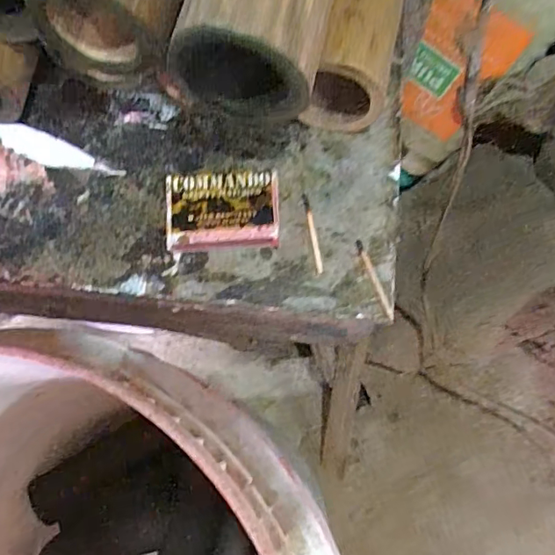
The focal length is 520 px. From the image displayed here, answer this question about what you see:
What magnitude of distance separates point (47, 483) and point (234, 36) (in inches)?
22.57

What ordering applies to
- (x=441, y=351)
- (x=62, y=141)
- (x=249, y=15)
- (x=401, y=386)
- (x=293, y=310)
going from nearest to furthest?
(x=249, y=15)
(x=293, y=310)
(x=62, y=141)
(x=441, y=351)
(x=401, y=386)

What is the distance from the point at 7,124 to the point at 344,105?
0.601ft

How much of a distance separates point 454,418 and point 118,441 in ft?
1.299

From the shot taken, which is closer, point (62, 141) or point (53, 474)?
point (62, 141)

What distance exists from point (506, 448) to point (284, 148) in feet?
1.596

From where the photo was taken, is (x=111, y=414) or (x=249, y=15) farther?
(x=111, y=414)

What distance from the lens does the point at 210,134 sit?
0.278m

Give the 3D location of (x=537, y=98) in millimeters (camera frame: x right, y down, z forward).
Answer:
(253, -173, 509)

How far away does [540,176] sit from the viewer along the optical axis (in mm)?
536

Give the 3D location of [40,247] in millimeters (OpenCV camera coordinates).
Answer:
(-120, -15, 267)

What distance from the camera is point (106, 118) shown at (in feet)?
0.938

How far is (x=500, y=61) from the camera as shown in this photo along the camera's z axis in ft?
1.690

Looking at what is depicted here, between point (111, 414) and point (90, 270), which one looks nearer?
point (90, 270)

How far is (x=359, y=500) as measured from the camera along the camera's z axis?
66.0 centimetres

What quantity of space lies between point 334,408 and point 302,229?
44.2 centimetres

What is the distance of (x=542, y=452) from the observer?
583 mm

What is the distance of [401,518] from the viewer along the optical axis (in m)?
0.634

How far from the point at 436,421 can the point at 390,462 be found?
77mm

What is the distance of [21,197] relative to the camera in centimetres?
27.5

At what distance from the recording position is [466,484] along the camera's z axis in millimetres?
607

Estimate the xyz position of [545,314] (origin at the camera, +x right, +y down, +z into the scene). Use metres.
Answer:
(0.264, 0.037, 0.516)

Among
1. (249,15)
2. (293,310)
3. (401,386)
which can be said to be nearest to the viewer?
(249,15)
